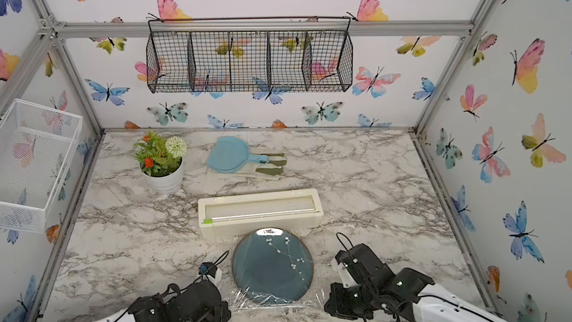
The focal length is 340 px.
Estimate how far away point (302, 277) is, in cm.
87.5
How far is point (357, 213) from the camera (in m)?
1.017
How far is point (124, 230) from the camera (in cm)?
98.1
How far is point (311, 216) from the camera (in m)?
0.930
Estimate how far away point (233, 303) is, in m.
0.827
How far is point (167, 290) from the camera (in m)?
0.650
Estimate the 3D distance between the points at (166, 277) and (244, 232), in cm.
23.8
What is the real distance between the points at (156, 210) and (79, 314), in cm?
32.8
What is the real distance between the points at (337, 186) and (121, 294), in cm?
70.0
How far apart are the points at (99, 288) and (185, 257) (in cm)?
23.0
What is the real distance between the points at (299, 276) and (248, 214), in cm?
21.0
